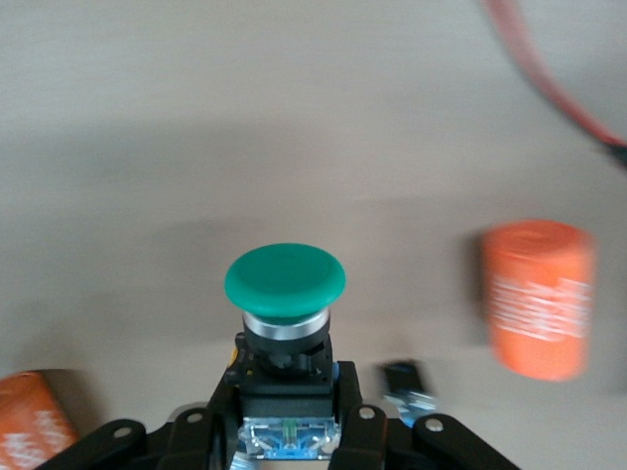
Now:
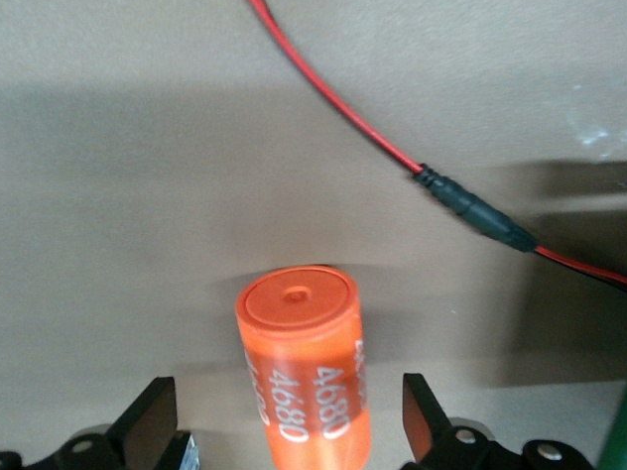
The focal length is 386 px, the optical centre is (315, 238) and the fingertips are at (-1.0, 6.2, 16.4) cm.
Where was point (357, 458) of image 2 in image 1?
[580, 362]
